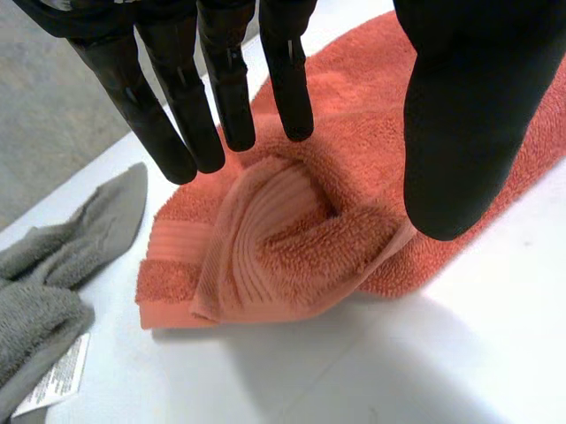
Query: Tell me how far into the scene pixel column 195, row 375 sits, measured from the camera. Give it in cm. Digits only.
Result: 19.2
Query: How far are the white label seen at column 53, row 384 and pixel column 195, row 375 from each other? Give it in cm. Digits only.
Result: 11.0
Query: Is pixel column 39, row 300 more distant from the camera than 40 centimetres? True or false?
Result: false
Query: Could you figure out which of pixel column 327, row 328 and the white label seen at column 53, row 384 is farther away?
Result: white label seen at column 53, row 384
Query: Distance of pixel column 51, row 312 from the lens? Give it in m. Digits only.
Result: 0.235
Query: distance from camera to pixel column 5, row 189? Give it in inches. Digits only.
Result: 20.4
